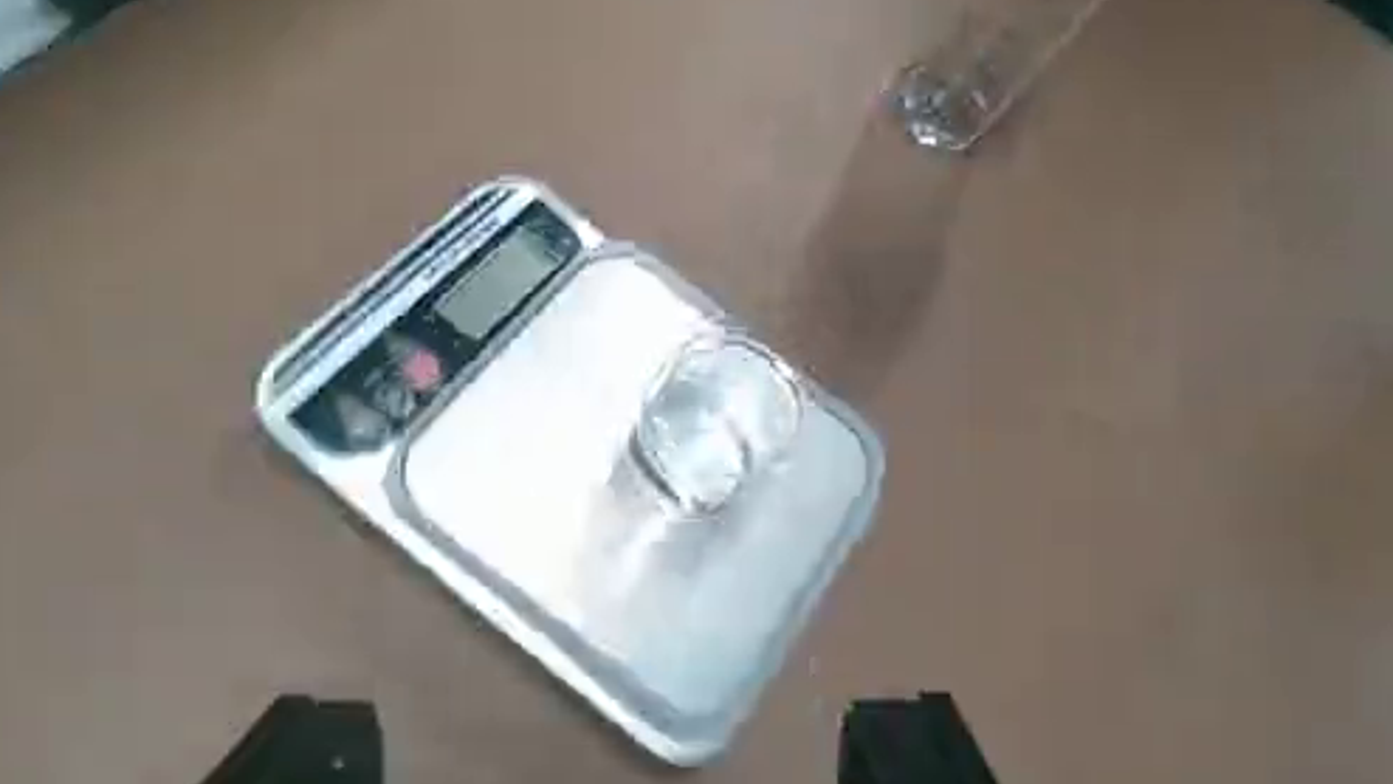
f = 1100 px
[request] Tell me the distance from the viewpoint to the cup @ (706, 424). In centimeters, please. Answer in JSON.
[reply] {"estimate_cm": 41.4}
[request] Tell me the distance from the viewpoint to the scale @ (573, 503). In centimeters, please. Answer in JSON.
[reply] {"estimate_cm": 38.4}
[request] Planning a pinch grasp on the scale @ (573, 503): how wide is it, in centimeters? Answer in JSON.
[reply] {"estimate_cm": 20.3}
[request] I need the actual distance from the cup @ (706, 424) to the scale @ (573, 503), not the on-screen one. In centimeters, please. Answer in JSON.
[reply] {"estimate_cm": 6.2}
